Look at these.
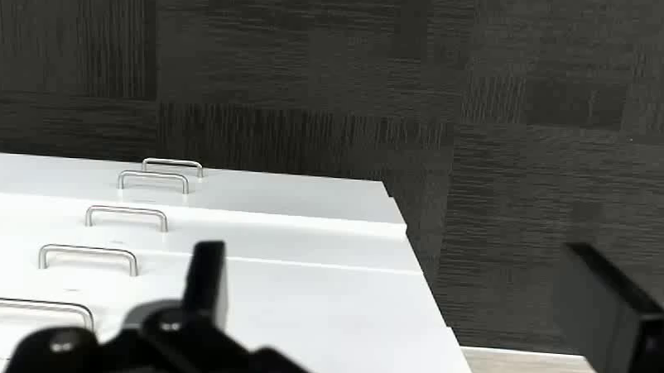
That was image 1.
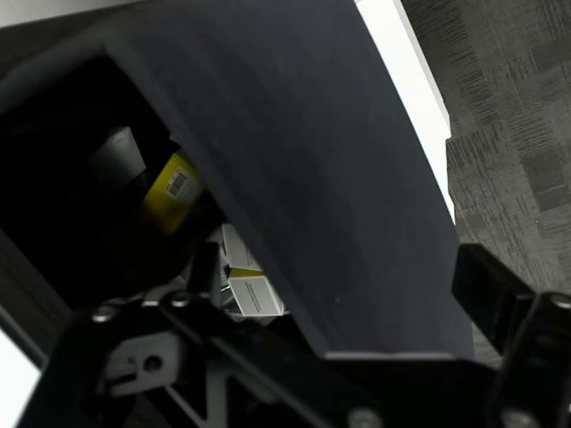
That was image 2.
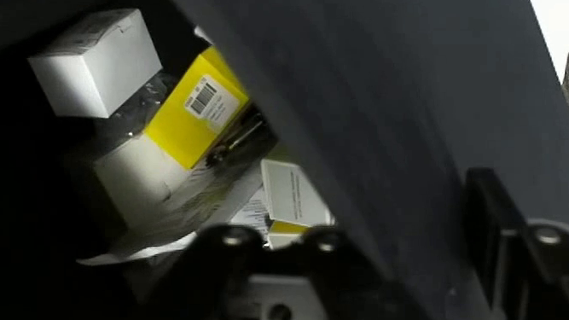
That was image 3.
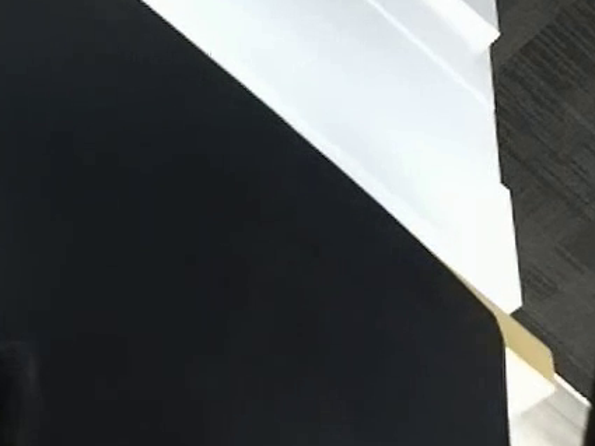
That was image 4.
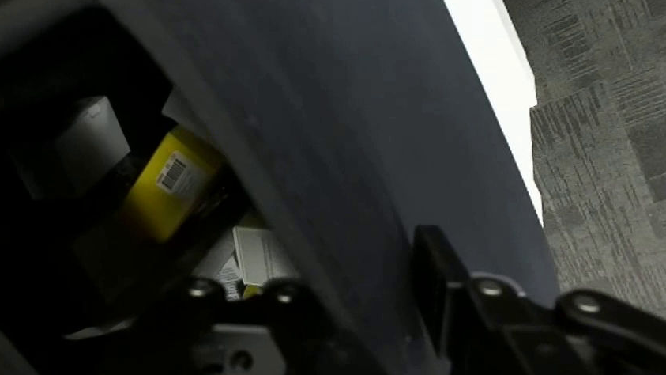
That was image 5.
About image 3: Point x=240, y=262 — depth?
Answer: Approximately 0.12m
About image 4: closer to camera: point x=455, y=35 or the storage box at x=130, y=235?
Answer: The storage box at x=130, y=235
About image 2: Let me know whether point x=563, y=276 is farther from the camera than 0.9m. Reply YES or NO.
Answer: YES
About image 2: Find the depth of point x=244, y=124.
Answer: Approximately 0.14m
